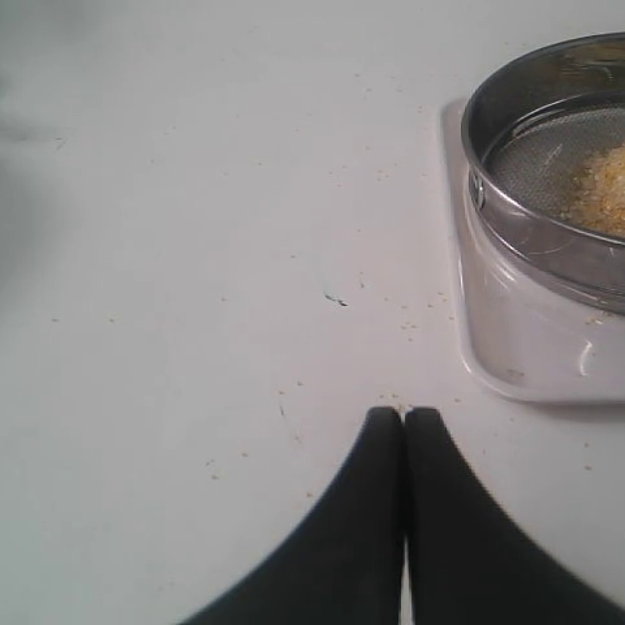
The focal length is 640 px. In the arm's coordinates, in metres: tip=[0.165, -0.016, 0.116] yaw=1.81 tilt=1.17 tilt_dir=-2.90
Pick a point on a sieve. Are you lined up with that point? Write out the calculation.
Sieve: pixel (603, 259)
Going straight down, the gripper lands: below the image
Error right in the image ≈ 0.092 m
Error up in the image ≈ 0.148 m
Image right, in the arm's axes = (cos(yaw), sin(yaw)) = (cos(1.81), sin(1.81)) = (-0.237, 0.972)
Image up, in the arm's axes = (-sin(yaw), cos(yaw)) = (-0.972, -0.237)
Move = error right × image right + error up × image up = 0.092 × (-0.237, 0.972) + 0.148 × (-0.972, -0.237) = (-0.166, 0.054) m
Goal = tip + move = (0.165, -0.016) + (-0.166, 0.054) = (-0.001, 0.038) m
Distance to move = √((-0.166)² + 0.054²) = 0.175 m
Lined up (within 0.02 m)? 0.175 ≥ 0.02, so no
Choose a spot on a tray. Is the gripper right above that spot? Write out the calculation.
Tray: pixel (551, 365)
Going straight down, the gripper lands: below the image
Error right in the image ≈ 0.071 m
Error up in the image ≈ 0.119 m
Image right, in the arm's axes = (cos(yaw), sin(yaw)) = (cos(1.81), sin(1.81)) = (-0.237, 0.972)
Image up, in the arm's axes = (-sin(yaw), cos(yaw)) = (-0.972, -0.237)
Move = error right × image right + error up × image up = 0.071 × (-0.237, 0.972) + 0.119 × (-0.972, -0.237) = (-0.132, 0.041) m
Goal = tip + move = (0.165, -0.016) + (-0.132, 0.041) = (0.033, 0.025) m
Distance to move = √((-0.132)² + 0.041²) = 0.138 m
Lined up (within 0.02 m)? 0.138 ≥ 0.02, so no
